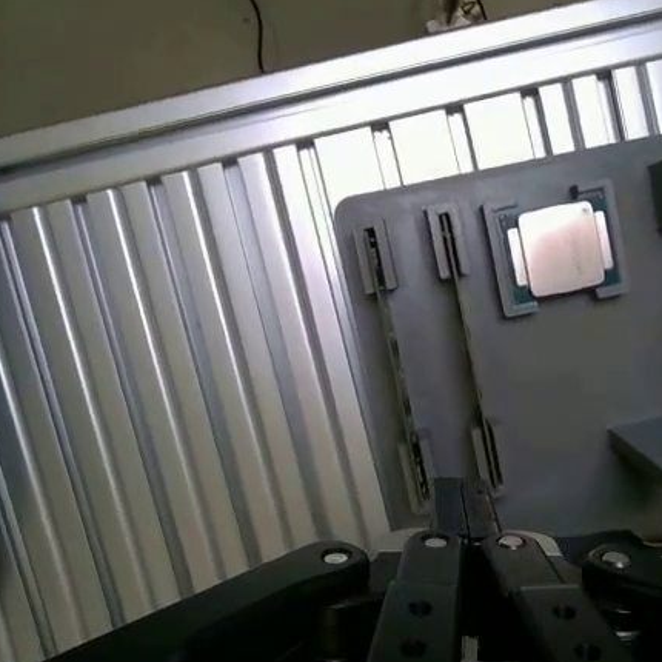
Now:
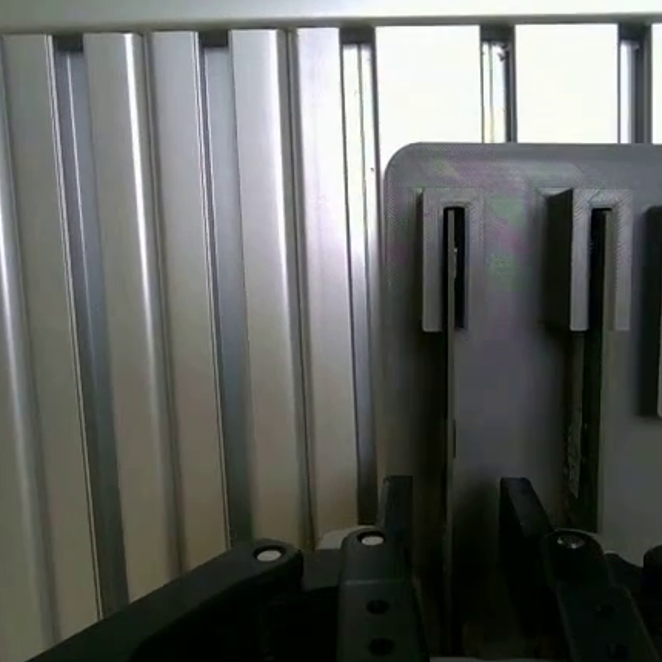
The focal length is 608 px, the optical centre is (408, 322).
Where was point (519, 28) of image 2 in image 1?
[391, 123]
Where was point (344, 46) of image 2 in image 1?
[300, 154]
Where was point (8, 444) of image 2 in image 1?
[162, 407]
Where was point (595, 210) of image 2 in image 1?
[440, 215]
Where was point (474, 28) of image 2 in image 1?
[367, 128]
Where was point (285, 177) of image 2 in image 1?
[282, 231]
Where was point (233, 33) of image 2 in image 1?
[239, 160]
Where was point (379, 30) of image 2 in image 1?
[316, 140]
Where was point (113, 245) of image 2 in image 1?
[198, 287]
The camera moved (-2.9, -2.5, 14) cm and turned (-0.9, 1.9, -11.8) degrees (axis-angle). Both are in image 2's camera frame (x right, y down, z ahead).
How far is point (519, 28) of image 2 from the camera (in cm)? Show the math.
Same point in image 1: (391, 123)
Lens distortion: small
Corrected for the turn = (391, 123) rotated by (0.9, -1.9, 11.8) degrees = (413, 111)
Shift in x = 413 - 519 = -106 px
Pixels from centre = 413 - 408 = 5 px
Depth = (focal length * move right - pixels from centre * move ahead) / shift = (608 * (-2.9) - 5 * 14) / (-106) = (-1763.2 - 70) / (-106) = -1833.2 / (-106) = 17.3 cm
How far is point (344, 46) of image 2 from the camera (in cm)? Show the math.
Same point in image 1: (300, 154)
Lens distortion: small
Corrected for the turn = (300, 154) rotated by (0.9, -1.9, 11.8) degrees = (317, 122)
Shift in y = 122 - 46 = 76 px
Pixels from centre = 122 - 322 = -200 px
Depth = (focal length * move down - pixels from centre * move ahead) / shift = (608 * (-2.5) - (-200) * 14) / 76 = (-1520 - (-2800)) / 76 = 1280 / 76 = 16.8 cm
